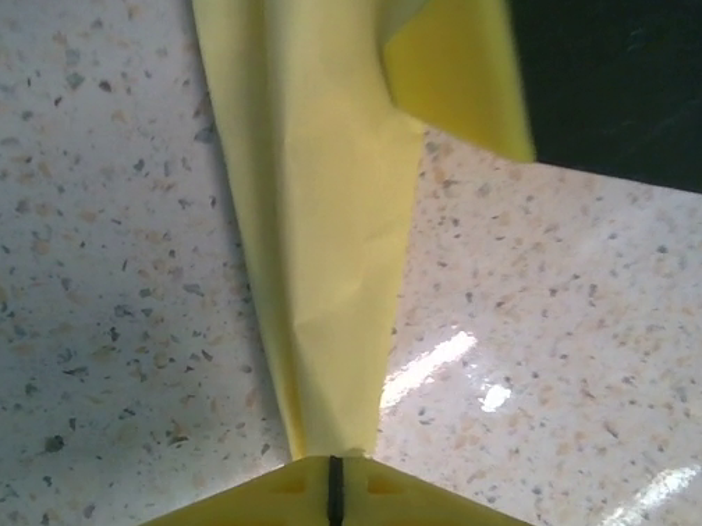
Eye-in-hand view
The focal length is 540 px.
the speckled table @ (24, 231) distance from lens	10.4 centimeters
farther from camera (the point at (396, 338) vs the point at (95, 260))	The point at (396, 338)
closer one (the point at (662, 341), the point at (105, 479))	The point at (105, 479)
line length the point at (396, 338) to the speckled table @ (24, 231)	8.3 centimeters
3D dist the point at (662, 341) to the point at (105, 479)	15.1 centimeters
